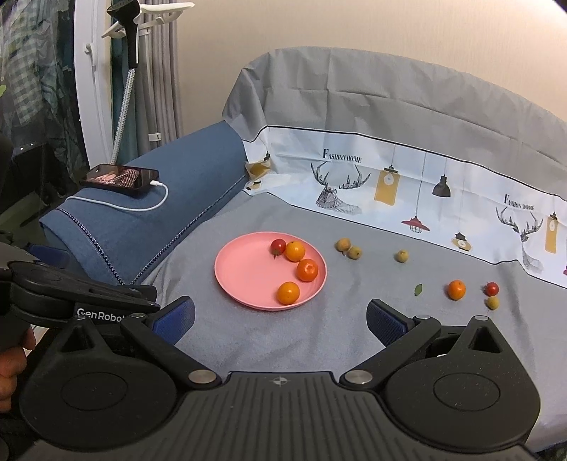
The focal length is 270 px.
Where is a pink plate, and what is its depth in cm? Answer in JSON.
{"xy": [247, 271], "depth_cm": 48.1}
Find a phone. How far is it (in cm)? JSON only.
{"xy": [119, 178], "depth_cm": 40.8}
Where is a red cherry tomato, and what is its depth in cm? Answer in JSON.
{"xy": [491, 288], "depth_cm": 42.9}
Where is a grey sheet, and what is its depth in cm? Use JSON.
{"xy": [325, 333], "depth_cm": 38.3}
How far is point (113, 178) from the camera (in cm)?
40.4
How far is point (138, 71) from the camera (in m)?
0.672
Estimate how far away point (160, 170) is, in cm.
48.7
